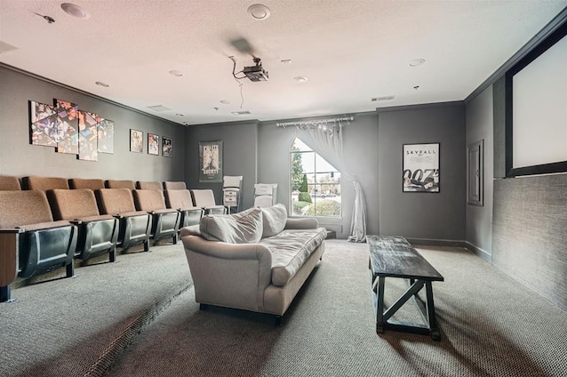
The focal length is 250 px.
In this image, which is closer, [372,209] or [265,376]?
[265,376]

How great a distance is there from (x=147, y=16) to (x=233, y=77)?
1.51 meters

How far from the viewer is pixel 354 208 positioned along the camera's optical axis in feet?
18.4

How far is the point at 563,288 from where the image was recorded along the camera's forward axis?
2.37 m

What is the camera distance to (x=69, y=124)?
426cm

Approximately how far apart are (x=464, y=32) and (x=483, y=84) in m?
1.86

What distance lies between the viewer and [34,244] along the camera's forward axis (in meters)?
2.64

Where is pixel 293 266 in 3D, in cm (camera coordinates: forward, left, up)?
(223, -9, -68)

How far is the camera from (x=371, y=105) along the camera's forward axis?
201 inches

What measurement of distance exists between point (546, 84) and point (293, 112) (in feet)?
12.9

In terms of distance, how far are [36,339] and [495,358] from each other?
3.18 metres

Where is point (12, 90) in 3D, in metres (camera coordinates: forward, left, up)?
(3.57, 3.81, 1.38)

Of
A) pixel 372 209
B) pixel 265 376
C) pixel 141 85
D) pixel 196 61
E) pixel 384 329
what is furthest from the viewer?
pixel 372 209

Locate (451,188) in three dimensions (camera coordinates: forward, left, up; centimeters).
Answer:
(492, -324, -1)

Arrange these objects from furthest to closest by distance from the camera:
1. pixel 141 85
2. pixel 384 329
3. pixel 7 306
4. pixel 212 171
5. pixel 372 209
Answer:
1. pixel 212 171
2. pixel 372 209
3. pixel 141 85
4. pixel 7 306
5. pixel 384 329

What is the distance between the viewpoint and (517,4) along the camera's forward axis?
2251 mm

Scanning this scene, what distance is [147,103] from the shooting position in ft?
16.6

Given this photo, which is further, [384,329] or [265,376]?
[384,329]

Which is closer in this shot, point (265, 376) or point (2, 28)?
point (265, 376)

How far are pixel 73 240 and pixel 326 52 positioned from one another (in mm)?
3821

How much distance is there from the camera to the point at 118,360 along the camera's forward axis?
1.64 meters

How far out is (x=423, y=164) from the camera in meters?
5.08

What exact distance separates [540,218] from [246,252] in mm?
3095
